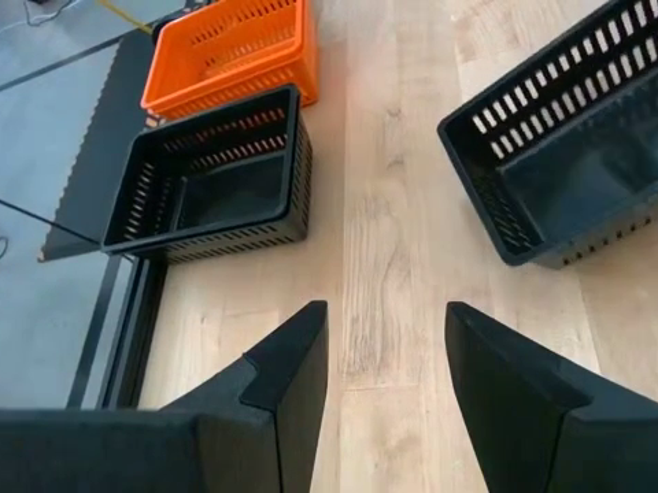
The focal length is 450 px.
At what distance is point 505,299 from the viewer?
0.25 meters

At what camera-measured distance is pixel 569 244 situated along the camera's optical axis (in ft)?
0.68

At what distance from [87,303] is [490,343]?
1847 millimetres

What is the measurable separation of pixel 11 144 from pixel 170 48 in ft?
8.83

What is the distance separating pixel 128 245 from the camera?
12.52 inches

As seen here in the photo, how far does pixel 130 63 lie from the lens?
7.984 feet

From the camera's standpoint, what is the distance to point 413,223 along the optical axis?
301mm

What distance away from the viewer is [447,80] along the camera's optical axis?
0.35 meters

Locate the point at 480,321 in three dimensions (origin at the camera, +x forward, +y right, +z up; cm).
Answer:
(9.1, 3.2, -1.6)

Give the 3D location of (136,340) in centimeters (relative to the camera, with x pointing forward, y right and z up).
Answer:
(33.5, -14.3, -7.0)

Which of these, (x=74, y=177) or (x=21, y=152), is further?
(x=21, y=152)

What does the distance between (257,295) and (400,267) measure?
0.11 metres

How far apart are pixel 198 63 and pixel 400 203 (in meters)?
0.29

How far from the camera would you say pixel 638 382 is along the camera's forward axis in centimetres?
20.9

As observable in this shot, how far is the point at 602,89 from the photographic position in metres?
0.28

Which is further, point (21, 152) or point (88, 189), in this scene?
point (21, 152)
